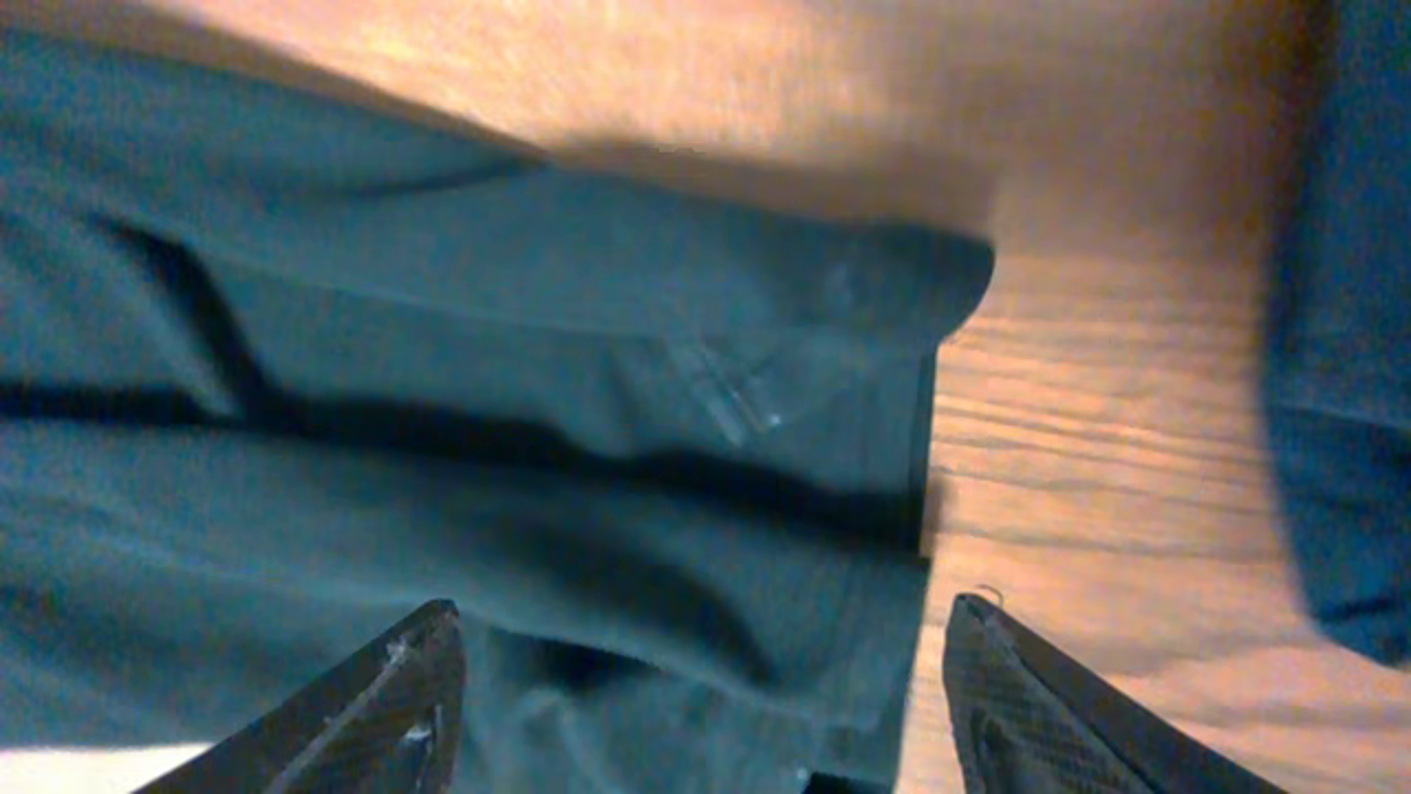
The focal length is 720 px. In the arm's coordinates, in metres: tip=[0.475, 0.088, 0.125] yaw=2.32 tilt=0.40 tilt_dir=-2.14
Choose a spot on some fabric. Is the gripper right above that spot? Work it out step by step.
Fabric: pixel (413, 367)
Spot straight below the gripper: (745, 488)
Gap right in the image ≈ -0.110 m
Gap up in the image ≈ 0.037 m
Image right, in the arm's axes = (cos(yaw), sin(yaw)) = (cos(2.32), sin(2.32)) = (-0.681, 0.732)
Image up, in the arm's axes = (-sin(yaw), cos(yaw)) = (-0.732, -0.681)
Move = gap right * image right + gap up * image up = -0.110 * (-0.681, 0.732) + 0.037 * (-0.732, -0.681) = (0.048, -0.106) m
New position = tip + move = (0.475, 0.088) + (0.048, -0.106) = (0.523, -0.018) m
Length of the move = sqrt(0.048^2 + (-0.106)^2) = 0.116 m
Lined up (within 0.02 m)? 0.116 >= 0.02, so no
